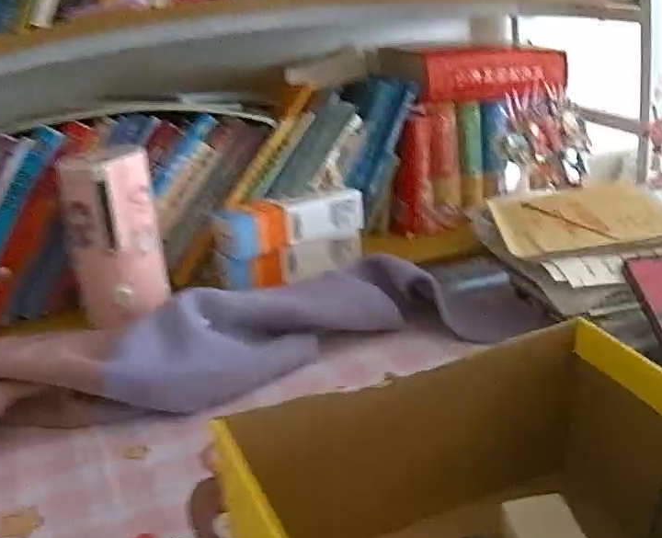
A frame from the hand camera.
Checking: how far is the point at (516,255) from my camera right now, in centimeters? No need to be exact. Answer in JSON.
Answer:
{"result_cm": 60}
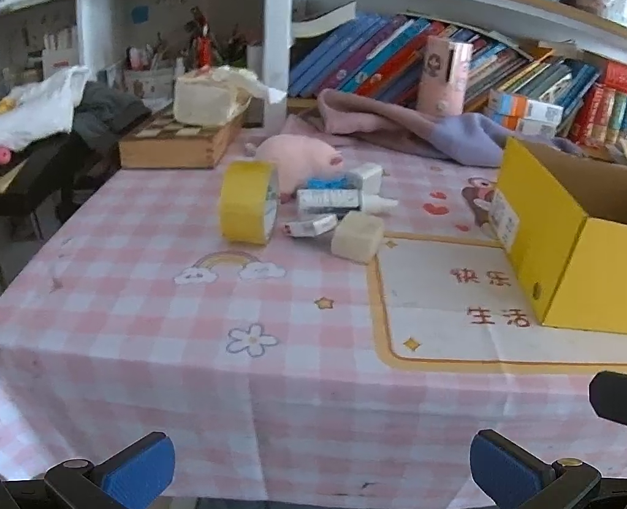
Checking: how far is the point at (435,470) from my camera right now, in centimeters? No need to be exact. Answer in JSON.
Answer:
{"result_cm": 37}
